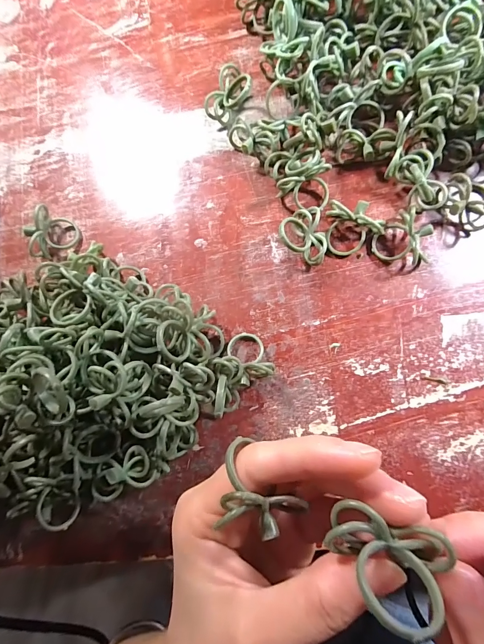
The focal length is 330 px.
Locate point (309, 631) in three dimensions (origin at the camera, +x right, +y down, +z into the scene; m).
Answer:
(0.021, 0.094, 0.099)

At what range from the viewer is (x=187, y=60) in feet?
0.769

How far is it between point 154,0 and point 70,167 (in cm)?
14.4

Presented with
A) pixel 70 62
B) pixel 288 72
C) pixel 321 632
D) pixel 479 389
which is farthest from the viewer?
pixel 70 62

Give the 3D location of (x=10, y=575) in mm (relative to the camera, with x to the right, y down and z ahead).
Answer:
(-655, 720, 924)

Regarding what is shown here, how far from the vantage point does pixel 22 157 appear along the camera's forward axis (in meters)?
0.237

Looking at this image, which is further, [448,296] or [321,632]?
[448,296]

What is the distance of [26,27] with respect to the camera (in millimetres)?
250

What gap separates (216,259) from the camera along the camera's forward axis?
21.3cm

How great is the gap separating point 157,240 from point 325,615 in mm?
205

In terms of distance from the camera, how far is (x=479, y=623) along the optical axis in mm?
93

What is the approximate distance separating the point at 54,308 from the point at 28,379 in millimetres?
44

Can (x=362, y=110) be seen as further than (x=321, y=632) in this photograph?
Yes

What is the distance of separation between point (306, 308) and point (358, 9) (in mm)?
199

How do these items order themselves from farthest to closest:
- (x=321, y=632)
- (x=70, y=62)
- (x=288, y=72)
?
(x=70, y=62) > (x=288, y=72) > (x=321, y=632)

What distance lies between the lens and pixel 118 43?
9.55 inches

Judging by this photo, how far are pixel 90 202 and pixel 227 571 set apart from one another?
0.752 ft

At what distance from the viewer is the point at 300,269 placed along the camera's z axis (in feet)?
0.680

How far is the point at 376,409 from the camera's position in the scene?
0.192 meters

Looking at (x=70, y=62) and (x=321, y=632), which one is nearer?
(x=321, y=632)

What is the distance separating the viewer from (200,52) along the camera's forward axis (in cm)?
23.4

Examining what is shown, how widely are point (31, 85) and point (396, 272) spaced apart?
11.64 inches

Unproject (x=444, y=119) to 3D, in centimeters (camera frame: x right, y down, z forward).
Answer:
(11.4, -11.5, 18.4)
